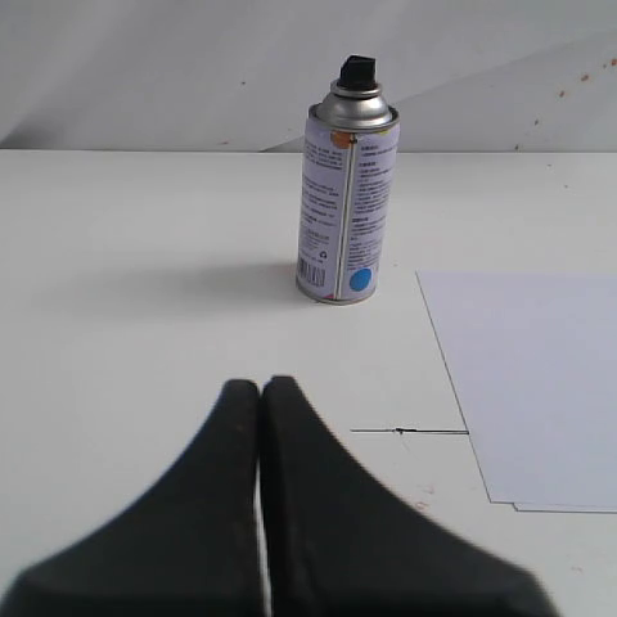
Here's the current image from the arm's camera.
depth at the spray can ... 38.5cm
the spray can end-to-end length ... 16.5cm
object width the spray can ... 5.6cm
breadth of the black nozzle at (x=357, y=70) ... 2.0cm
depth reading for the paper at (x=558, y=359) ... 40.5cm
